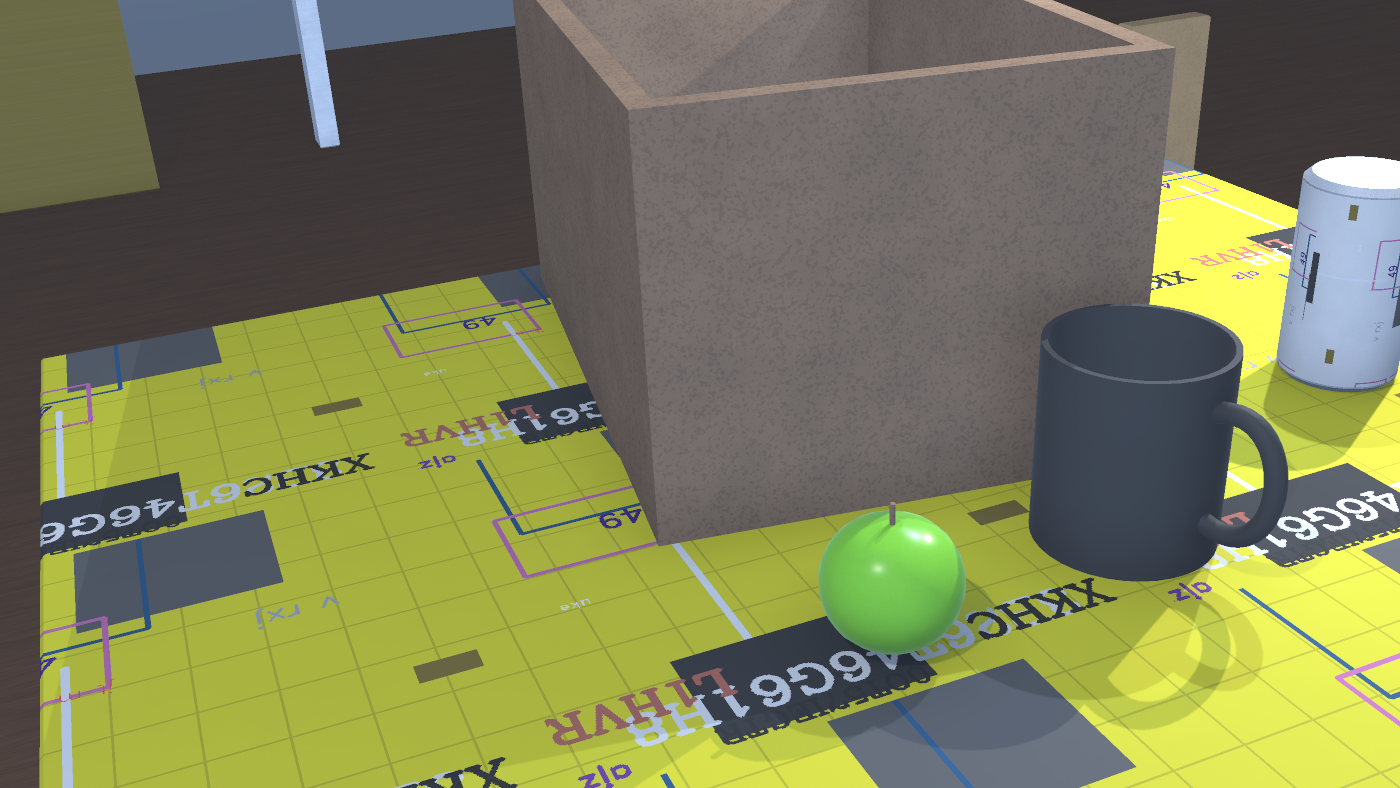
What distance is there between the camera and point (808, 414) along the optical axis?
2.272ft

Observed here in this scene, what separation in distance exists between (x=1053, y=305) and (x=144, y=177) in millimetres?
3421

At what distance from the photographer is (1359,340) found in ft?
2.613

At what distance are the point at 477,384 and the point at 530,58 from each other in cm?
21.1

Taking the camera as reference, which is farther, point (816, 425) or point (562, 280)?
point (562, 280)

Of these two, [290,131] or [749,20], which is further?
[290,131]

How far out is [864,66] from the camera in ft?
3.326

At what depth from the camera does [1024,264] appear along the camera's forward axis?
2.255 feet

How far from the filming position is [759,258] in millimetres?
650

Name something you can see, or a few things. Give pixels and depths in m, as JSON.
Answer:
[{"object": "can", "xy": [1344, 277], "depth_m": 0.784}]

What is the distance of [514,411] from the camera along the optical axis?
2.767 ft

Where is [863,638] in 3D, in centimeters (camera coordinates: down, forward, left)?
(10.3, 59.7, -6.9)

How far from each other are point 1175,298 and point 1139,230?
0.272 metres

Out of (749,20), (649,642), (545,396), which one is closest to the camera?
(649,642)

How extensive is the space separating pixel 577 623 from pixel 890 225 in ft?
0.767

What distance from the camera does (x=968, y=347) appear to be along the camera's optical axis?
27.53 inches

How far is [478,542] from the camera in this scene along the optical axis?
714 mm

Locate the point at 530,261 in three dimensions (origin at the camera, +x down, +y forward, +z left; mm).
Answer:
(-290, 3103, 371)
